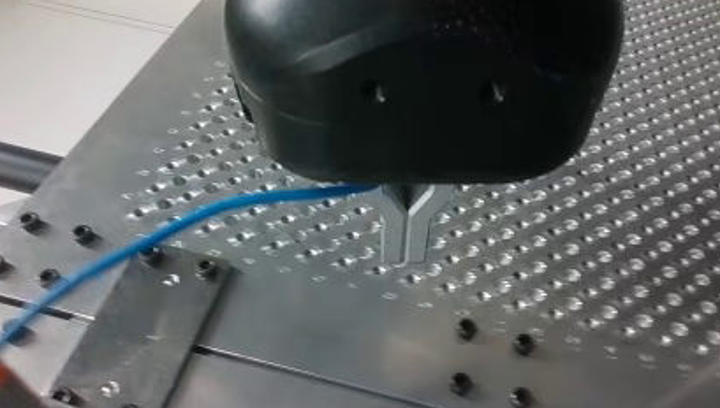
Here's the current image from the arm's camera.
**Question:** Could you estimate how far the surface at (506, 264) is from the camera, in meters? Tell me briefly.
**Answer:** From the viewpoint of this photo, the surface at (506, 264) is 0.313 meters away.

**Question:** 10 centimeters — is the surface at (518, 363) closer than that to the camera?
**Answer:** No.

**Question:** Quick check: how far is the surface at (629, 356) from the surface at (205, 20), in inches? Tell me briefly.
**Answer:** Measured point to point, the surface at (629, 356) and the surface at (205, 20) are 15.4 inches apart.

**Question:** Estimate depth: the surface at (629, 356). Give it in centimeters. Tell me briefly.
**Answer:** Looking through the camera, the surface at (629, 356) is about 28.2 centimeters away.

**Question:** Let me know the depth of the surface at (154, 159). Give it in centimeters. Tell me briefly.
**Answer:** The surface at (154, 159) has a depth from the camera of 33.8 centimeters.

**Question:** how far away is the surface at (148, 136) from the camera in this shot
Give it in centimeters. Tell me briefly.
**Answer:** Along the camera's viewing axis, the surface at (148, 136) is 35.0 centimeters out.

